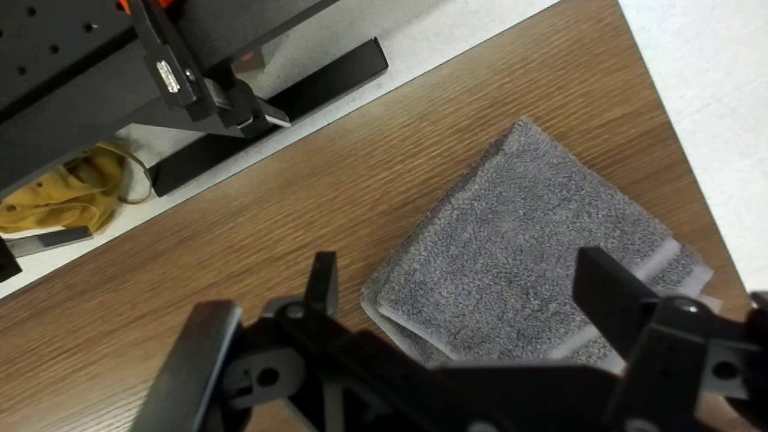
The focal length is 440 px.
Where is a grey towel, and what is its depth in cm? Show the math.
Pixel: (468, 300)
Endpoints: (438, 202), (611, 356)
Apparent size = sqrt((611 - 438)^2 + (356 - 202)^2) = 232 px
True size ≈ 17.7 cm
Distance = focal length * true size / apparent size = 440 * 17.7 / 232 = 33.6 cm
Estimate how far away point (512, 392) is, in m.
0.088
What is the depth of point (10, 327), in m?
0.358
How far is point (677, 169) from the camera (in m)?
0.326
